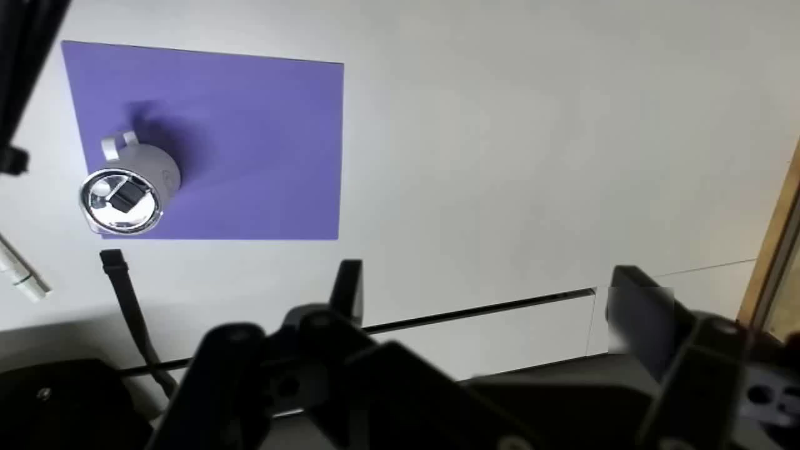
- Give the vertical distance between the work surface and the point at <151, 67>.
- Its height is 0.0 inches.
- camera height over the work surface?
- It's 24.7 inches up.
